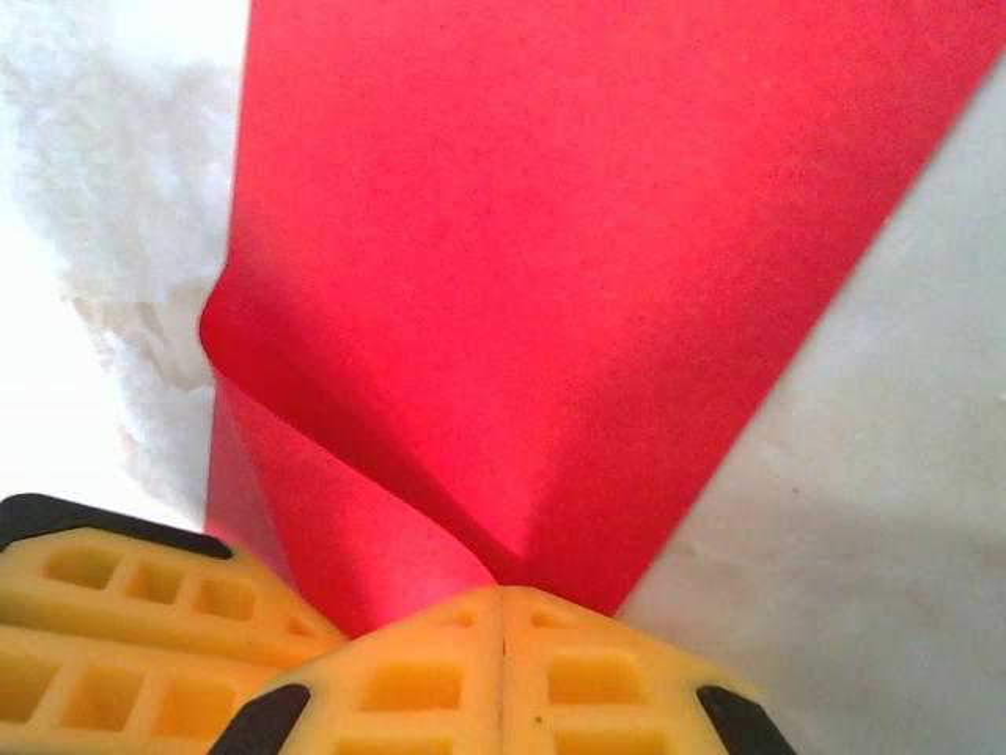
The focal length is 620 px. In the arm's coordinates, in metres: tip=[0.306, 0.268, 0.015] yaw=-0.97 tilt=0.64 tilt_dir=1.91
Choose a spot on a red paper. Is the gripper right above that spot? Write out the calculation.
Red paper: at (543, 236)
Where the gripper would land: (525, 601)
Gap right in the picture ≈ 0.005 m
Gap up in the picture ≈ 0.056 m
Picture right, in the arm's axes = (cos(yaw), sin(yaw)) = (cos(-0.97), sin(-0.97)) = (0.565, -0.825)
Picture up, in the arm's axes = (-sin(yaw), cos(yaw)) = (0.825, 0.565)
Move = gap right * picture right + gap up * picture up = 0.005 * (0.565, -0.825) + 0.056 * (0.825, 0.565) = (0.049, 0.028) m
New position = tip + move = (0.306, 0.268) + (0.049, 0.028) = (0.355, 0.296) m
Distance to move = sqrt(0.049^2 + 0.028^2) = 0.056 m
Lined up (within 0.02 m)? 0.056 >= 0.02, so no
